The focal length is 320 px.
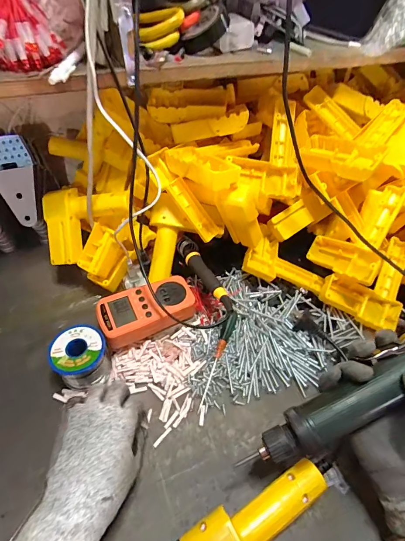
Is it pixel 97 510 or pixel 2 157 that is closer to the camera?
pixel 97 510

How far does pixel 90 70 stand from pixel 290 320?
0.401 m

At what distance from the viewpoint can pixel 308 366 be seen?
0.446 metres

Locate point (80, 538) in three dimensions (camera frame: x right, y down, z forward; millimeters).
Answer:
(-96, 209, 250)

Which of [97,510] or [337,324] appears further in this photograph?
[337,324]

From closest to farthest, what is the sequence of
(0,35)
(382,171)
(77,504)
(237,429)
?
(77,504), (0,35), (237,429), (382,171)

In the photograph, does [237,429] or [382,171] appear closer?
[237,429]

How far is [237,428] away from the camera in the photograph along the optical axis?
1.292ft

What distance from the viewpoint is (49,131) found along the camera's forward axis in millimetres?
591

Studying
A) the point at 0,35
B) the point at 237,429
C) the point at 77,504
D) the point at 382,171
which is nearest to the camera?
the point at 77,504

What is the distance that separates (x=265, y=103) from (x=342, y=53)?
115mm

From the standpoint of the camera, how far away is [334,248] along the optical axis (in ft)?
1.660

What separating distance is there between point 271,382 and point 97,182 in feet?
1.289

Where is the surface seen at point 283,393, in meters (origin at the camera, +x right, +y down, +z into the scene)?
(0.108, 0.163, 0.424)

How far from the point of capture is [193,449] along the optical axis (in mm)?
377

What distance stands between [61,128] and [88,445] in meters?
0.547

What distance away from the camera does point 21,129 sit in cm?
54.9

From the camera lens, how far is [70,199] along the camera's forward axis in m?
0.469

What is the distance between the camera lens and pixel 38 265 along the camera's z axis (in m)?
0.561

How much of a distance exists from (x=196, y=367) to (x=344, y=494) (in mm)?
216

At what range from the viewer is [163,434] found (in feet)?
1.252

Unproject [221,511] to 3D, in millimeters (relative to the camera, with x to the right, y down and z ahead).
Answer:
(18, 228, 302)

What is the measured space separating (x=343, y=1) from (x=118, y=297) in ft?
1.838
